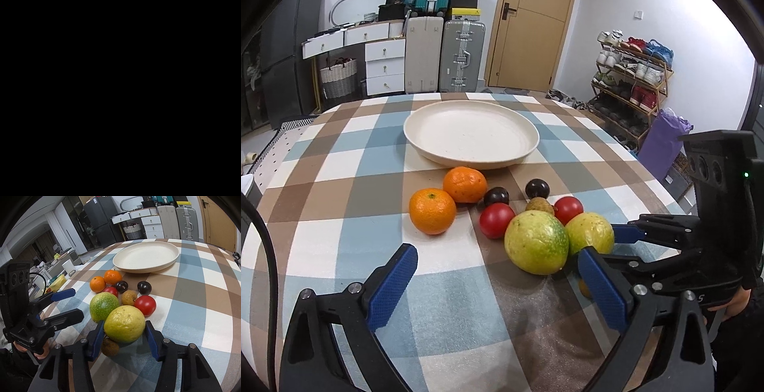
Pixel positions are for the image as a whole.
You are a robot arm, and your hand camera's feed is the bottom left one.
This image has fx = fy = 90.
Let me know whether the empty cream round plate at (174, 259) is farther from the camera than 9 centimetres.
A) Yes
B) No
A
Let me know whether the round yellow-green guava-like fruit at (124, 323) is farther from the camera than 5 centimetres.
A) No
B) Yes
B
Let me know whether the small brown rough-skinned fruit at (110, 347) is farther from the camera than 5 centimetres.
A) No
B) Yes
B
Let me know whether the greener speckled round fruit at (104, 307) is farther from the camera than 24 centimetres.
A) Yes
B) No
B
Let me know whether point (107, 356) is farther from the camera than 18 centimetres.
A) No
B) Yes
A
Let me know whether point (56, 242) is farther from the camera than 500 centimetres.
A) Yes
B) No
B
